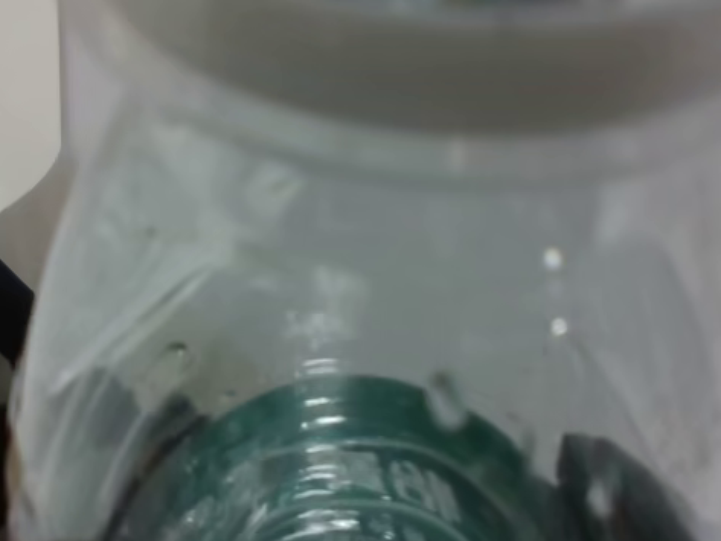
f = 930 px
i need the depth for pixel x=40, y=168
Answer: 40cm
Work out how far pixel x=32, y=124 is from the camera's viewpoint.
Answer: 37cm
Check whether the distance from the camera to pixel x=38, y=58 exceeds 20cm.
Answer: yes
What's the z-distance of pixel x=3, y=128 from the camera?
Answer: 35cm
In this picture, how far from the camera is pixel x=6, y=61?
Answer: 32cm
